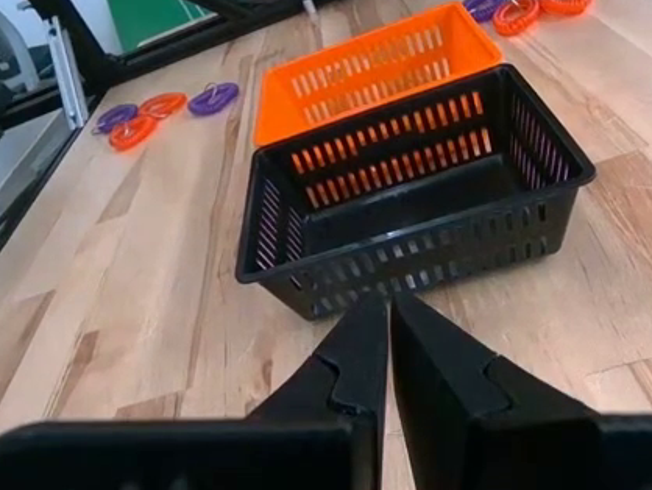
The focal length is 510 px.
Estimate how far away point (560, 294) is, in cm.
22.0
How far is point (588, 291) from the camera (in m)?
0.22
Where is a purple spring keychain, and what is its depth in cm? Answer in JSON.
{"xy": [206, 105], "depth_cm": 52.7}
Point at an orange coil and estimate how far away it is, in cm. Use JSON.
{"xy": [515, 17], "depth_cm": 43.8}
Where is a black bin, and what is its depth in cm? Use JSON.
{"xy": [415, 197], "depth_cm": 30.3}
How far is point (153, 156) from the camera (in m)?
0.48
